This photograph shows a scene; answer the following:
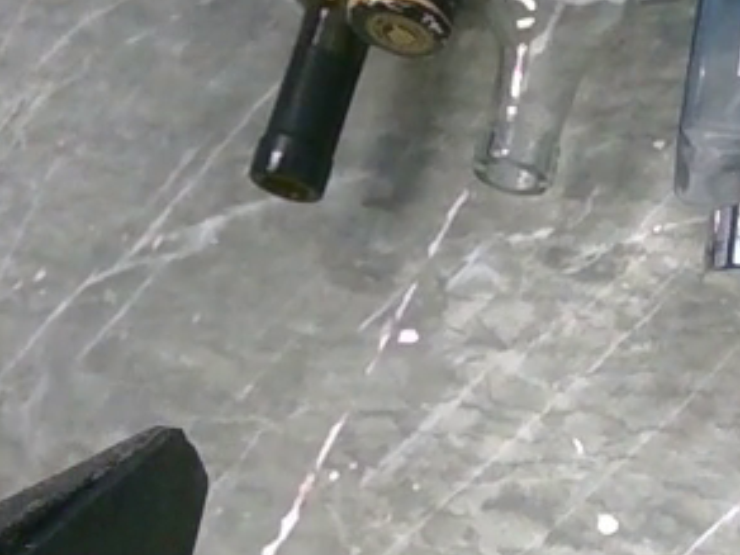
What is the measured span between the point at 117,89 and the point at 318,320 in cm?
19.0

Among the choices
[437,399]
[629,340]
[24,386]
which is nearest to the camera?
[629,340]

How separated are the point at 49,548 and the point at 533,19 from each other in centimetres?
38.5

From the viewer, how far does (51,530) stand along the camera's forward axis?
114mm

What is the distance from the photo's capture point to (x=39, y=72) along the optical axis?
61.1cm

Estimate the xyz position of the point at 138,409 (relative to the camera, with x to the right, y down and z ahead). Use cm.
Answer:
(-9.6, 5.6, 48.7)

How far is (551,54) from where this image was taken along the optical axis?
44.7 cm

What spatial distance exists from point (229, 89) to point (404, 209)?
0.125 m

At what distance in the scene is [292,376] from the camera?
1.486ft

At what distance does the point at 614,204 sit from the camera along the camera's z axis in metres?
0.410

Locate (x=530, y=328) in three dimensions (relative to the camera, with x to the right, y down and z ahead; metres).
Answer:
(0.061, 0.019, 0.407)

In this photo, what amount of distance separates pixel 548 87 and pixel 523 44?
0.100 ft

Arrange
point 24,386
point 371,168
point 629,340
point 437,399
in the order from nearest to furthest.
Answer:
point 629,340, point 437,399, point 371,168, point 24,386

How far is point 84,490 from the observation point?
0.124m

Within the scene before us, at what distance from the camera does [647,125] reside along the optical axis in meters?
0.416

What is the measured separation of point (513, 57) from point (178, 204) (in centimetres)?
17.2

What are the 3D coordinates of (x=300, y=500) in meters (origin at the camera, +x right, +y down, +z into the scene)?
(-0.025, 0.086, 0.429)

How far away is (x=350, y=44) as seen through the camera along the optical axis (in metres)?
0.440

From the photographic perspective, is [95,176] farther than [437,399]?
Yes

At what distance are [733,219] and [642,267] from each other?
0.246 ft

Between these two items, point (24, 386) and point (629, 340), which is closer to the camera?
point (629, 340)

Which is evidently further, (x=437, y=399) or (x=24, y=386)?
(x=24, y=386)

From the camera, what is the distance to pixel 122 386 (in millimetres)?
496
